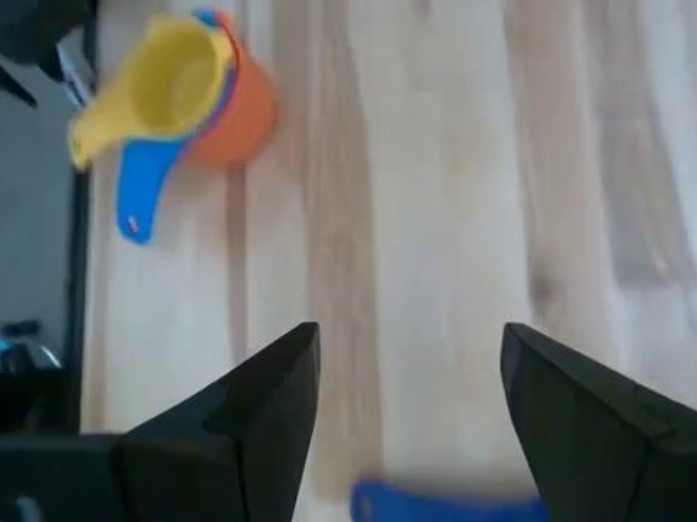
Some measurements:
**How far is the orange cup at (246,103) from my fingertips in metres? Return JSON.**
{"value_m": 0.229}

